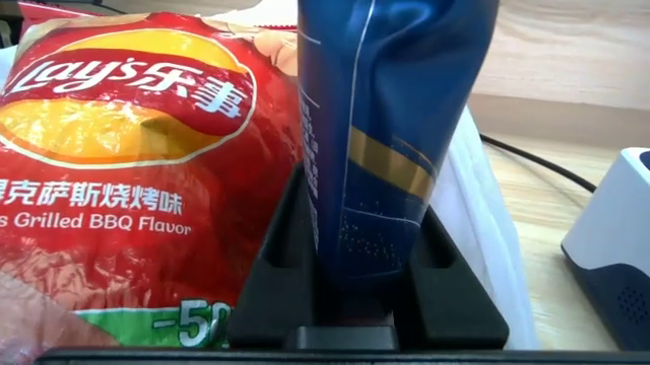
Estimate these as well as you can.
Prompt: What's the depth to pixel (531, 282)? Tell me briefly.
Response: 185 millimetres from the camera.

Prompt: Depth to pixel (489, 104), please. Answer in a sentence.
Response: It's roughly 410 millimetres from the lens.

Prompt: Am I right that pixel (534, 106) is closer to the camera than pixel (623, 215), or not? Answer yes or no.
Response: No.

Prompt: Give the depth of pixel (620, 302) relative to the camera. Tell me briefly.
Response: Looks like 156 millimetres.

Prompt: What depth does the camera see pixel (506, 73) at? Tell me briefly.
Response: About 425 millimetres.

Prompt: Is pixel (589, 43) less than 200 millimetres away from where the picture was taken? Answer yes or no.
Response: No.

Prompt: What's the as-the-crow-flies distance from pixel (506, 73) to pixel (589, 43)? Tell me briefly.
Response: ~91 millimetres

